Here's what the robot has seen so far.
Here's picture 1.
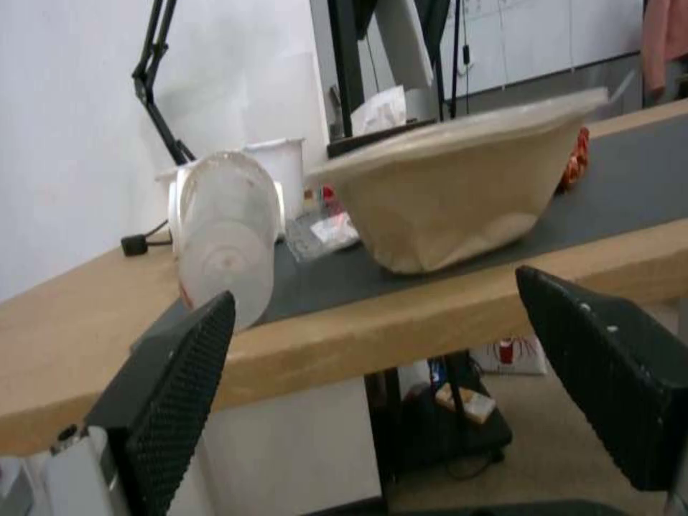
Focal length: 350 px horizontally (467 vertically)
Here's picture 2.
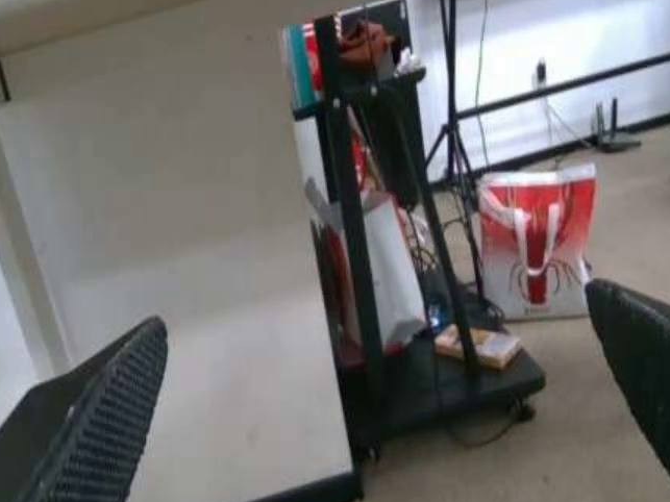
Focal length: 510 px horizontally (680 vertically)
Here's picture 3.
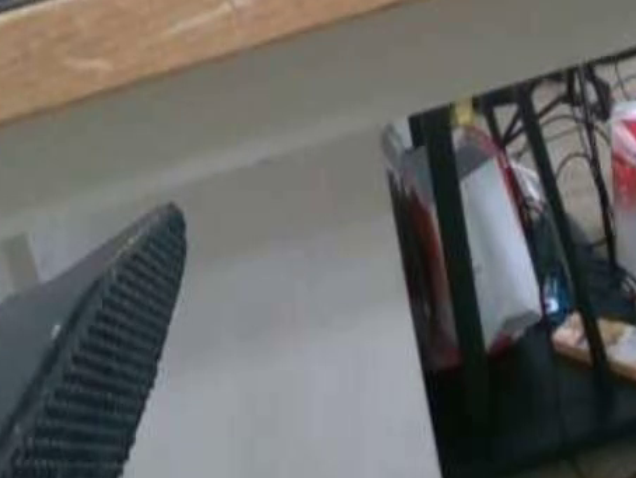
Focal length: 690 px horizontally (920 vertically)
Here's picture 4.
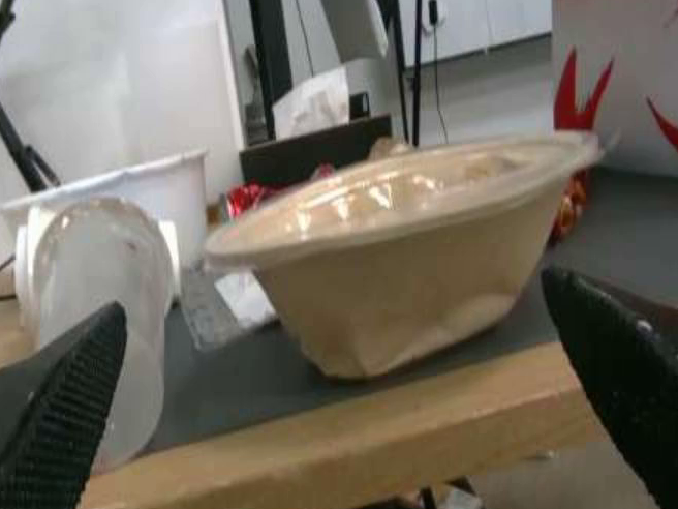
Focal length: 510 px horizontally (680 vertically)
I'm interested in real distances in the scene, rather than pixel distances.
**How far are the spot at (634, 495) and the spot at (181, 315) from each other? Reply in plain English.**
They're about 1.322 metres apart.

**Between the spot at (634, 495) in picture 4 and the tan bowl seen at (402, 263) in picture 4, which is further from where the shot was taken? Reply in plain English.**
Looks like the spot at (634, 495) in picture 4.

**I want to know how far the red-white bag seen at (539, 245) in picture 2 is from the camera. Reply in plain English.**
It's roughly 1.349 metres from the lens.

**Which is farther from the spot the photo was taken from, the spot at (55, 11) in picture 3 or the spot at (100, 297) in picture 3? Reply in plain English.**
The spot at (55, 11) in picture 3 is the more distant one.

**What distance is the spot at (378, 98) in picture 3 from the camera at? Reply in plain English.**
Roughly 0.262 metres.

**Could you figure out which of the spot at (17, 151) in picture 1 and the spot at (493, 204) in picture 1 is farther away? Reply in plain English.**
I'd go with the spot at (17, 151) in picture 1.

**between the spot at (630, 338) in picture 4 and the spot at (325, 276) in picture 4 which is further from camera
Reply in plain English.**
The spot at (325, 276) in picture 4 sits farther back.

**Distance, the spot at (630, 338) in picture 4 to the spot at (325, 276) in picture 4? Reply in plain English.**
Close to 0.132 metres.

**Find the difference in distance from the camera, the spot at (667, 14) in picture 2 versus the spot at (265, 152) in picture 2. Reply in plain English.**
by 2.184 metres

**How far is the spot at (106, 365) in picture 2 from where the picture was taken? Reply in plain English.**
It's roughly 0.094 metres from the lens.

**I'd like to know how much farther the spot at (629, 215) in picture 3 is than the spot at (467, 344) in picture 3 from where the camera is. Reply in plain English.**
Something like 0.289 metres.

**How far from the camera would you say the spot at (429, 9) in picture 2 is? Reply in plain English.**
Roughly 2.842 metres.

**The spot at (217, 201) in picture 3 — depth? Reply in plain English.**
It's 0.904 metres away.

